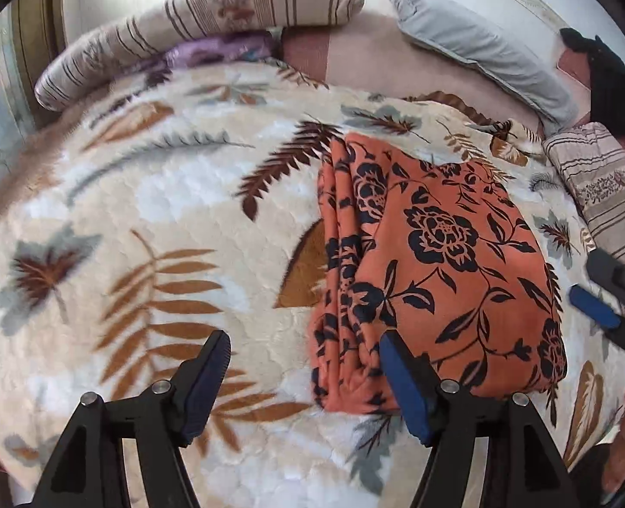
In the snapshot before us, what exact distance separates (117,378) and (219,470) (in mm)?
91

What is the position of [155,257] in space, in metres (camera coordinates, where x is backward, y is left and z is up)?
(-0.191, 0.129, -0.002)

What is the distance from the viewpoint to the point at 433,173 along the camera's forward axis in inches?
9.82

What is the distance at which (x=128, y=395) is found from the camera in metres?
0.123

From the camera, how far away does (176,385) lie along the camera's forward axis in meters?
0.071

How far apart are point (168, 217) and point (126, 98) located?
0.385 metres

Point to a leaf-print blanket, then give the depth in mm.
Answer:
(140, 236), 199 mm

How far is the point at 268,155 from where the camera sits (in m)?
0.294

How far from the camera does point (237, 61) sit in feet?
1.380

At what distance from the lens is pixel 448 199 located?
0.232 m

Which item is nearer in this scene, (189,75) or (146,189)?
(146,189)

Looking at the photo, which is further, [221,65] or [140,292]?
[221,65]

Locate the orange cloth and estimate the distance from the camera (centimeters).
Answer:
(433, 262), 17.7 centimeters

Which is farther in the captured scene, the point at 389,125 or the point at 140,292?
the point at 389,125

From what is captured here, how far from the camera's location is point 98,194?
222mm

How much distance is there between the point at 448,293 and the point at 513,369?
75 mm

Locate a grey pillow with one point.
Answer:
(481,51)

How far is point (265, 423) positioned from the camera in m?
0.136

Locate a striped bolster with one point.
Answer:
(201, 25)

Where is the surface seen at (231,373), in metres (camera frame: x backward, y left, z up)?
(-0.152, 0.052, -0.076)

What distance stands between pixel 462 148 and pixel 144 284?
1.677 feet
